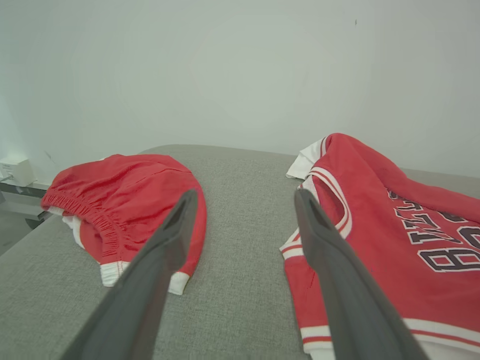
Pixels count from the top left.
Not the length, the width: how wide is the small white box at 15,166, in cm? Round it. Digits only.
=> 10
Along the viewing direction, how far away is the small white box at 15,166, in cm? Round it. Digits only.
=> 76
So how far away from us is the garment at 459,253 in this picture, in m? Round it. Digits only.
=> 0.24
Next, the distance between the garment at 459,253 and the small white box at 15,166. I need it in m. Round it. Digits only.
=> 1.13
